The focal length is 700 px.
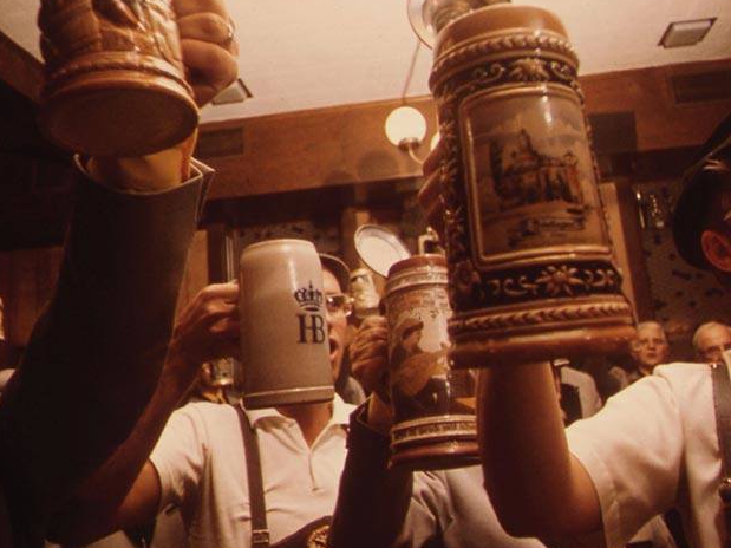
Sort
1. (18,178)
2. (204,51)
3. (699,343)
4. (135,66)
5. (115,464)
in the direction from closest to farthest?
1. (135,66)
2. (204,51)
3. (115,464)
4. (699,343)
5. (18,178)

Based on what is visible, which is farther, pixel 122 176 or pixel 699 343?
pixel 699 343

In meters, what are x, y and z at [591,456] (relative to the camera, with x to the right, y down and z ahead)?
(0.46, 0.37, 1.38)

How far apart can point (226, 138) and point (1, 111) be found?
5.49 ft

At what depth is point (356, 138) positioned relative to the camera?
5919mm

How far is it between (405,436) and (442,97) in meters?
0.54

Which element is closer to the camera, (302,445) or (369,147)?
(302,445)

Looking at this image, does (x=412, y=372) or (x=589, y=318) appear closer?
(x=589, y=318)

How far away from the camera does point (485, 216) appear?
2.60 ft

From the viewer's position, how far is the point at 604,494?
4.44ft

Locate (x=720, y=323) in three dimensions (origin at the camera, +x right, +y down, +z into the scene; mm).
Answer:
(2936, 405, 5576)

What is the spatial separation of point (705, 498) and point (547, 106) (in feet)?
3.41

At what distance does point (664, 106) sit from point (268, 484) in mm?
4819

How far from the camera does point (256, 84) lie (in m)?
5.56

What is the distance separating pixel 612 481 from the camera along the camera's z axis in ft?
4.50

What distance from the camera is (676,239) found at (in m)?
1.84

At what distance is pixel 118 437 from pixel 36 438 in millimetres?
119

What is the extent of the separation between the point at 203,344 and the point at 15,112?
4.49 metres

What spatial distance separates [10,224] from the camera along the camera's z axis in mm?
6267

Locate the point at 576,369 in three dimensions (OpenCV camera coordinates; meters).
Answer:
(1.53, 0.69, 4.98)

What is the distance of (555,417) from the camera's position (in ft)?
3.58

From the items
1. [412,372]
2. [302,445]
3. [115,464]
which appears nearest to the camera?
[412,372]

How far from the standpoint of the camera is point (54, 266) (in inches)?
260
